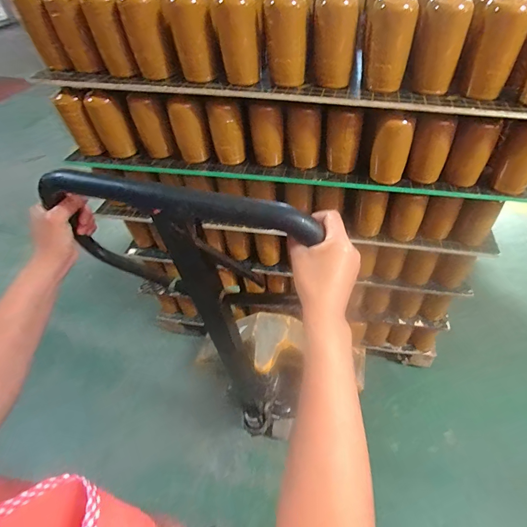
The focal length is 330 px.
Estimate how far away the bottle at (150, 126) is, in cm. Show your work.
Endpoints: (139, 94), (164, 159)
Physical size ≈ 18.0 cm
Apparent size = √((164 − 139)² + (159 − 94)²) = 70 px
Depth = focal length × physical size ÷ apparent size = 330 × 18.0 ÷ 70 = 84.9 cm
